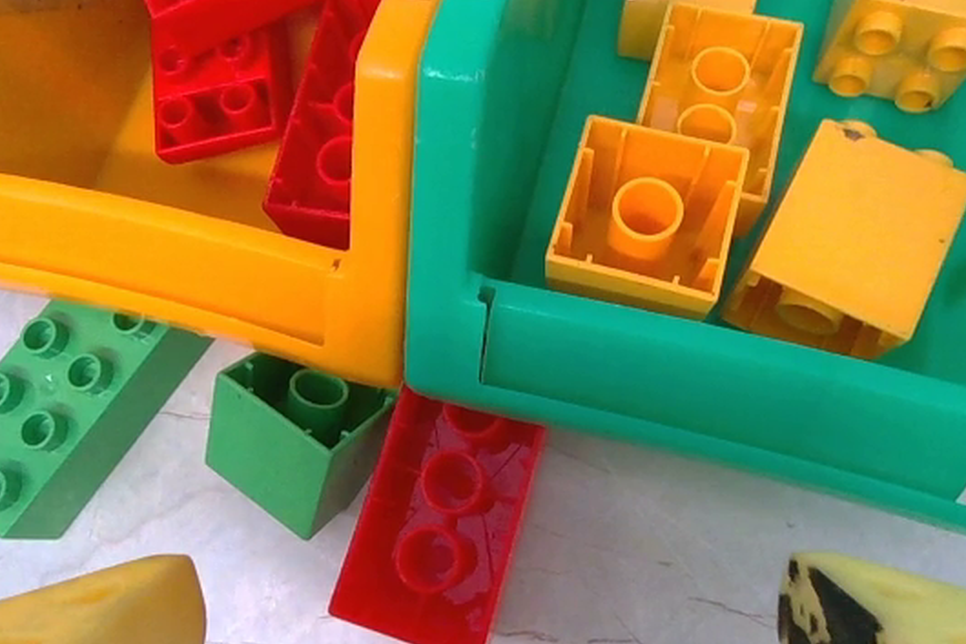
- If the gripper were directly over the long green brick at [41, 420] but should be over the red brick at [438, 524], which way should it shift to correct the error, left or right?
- Right.
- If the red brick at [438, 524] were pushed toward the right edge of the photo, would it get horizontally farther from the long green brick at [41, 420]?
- Yes.
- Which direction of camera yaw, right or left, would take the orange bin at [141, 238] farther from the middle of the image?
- Right.
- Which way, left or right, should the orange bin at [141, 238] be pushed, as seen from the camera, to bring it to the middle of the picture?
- Right.
